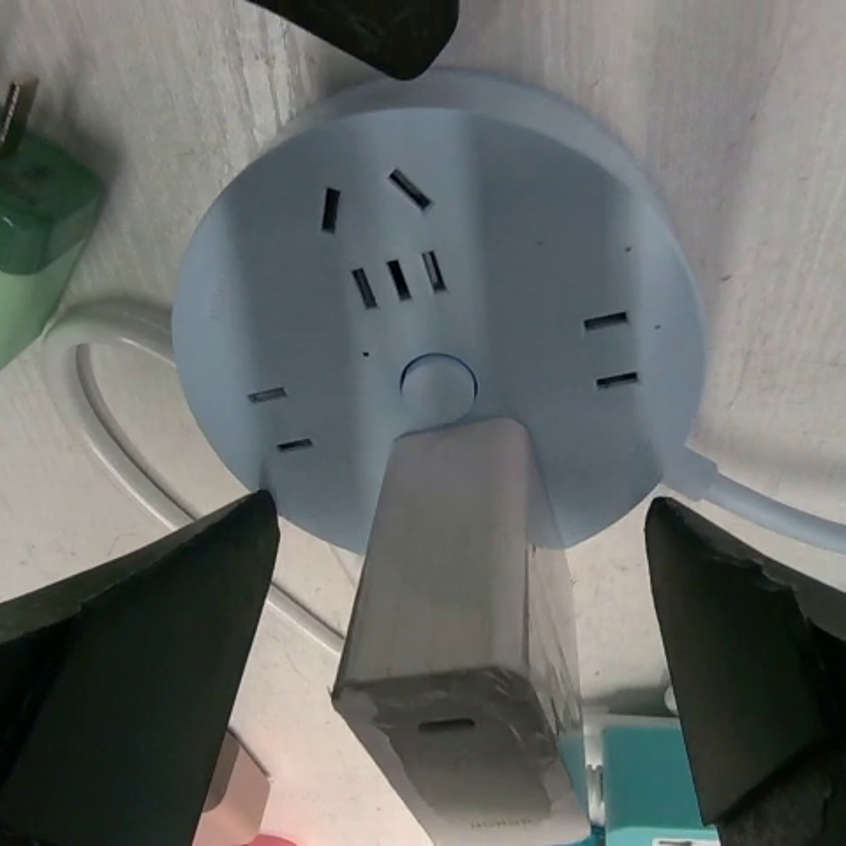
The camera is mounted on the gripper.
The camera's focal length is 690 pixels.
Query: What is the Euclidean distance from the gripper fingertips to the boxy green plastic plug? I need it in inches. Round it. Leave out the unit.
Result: 4
